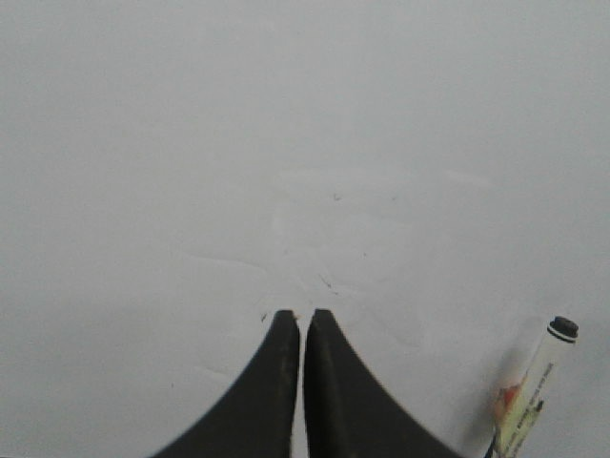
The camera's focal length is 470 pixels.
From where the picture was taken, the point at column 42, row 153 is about 9in away.
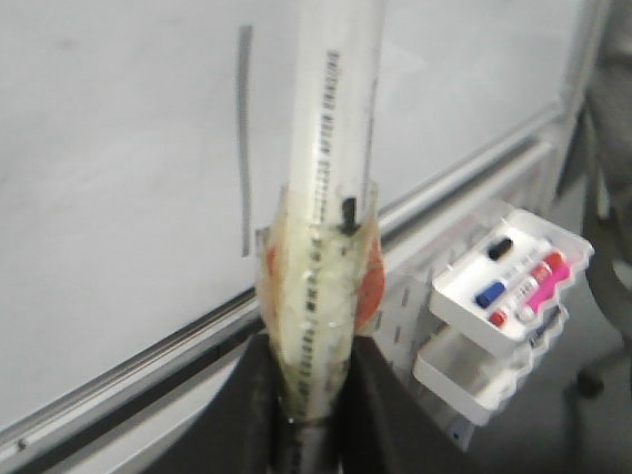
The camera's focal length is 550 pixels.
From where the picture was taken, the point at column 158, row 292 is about 9in away.
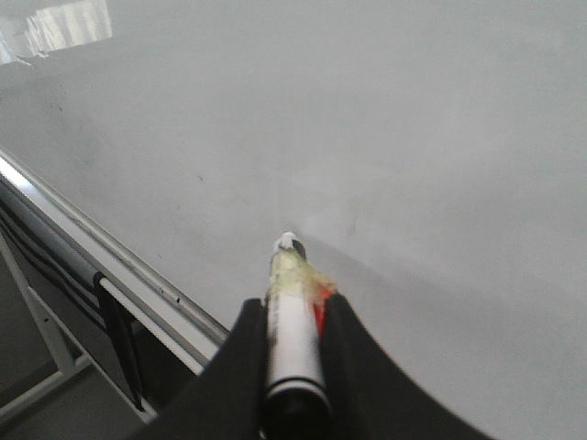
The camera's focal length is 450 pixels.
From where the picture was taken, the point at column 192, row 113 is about 9in away.
